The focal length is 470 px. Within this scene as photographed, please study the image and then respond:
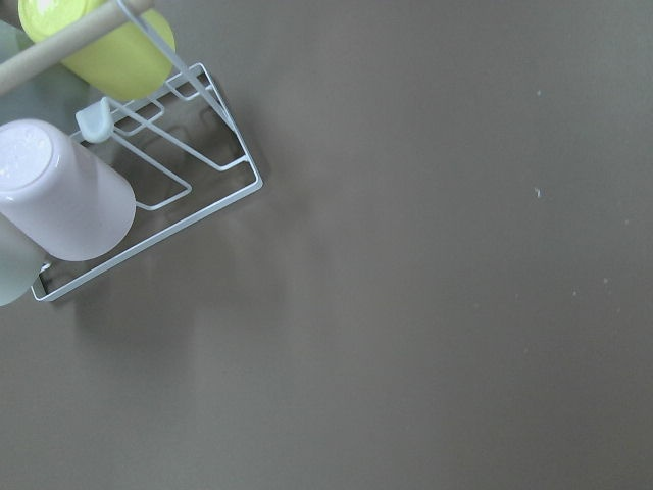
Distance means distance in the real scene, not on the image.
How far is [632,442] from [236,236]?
345 mm

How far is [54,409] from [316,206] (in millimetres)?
291

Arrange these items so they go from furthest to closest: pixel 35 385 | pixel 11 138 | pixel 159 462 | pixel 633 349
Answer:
1. pixel 35 385
2. pixel 159 462
3. pixel 633 349
4. pixel 11 138

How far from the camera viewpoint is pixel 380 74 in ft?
1.369

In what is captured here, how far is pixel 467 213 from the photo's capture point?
1.271 ft

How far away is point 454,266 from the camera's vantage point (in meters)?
0.383

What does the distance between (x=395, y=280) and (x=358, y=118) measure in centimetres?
14.4

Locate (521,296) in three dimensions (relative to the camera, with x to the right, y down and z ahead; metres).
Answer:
(0.152, 0.038, 0.371)

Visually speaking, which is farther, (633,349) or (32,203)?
(633,349)

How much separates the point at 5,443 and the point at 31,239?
0.213m

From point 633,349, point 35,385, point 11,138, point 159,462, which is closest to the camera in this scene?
point 11,138

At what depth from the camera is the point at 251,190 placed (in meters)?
0.415

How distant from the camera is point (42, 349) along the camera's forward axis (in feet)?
1.397

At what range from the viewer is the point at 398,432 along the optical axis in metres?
0.370

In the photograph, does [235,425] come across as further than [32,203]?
Yes

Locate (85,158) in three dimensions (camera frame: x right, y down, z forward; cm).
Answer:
(-15.2, -5.6, 29.8)

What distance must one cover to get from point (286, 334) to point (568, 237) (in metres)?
0.239

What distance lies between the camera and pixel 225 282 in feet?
1.344

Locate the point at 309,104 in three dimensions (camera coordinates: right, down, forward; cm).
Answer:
(-1.5, -12.7, 42.3)

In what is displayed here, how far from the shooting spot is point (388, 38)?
1.382ft

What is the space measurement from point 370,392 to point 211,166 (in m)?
0.227

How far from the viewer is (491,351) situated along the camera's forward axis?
36.9 cm
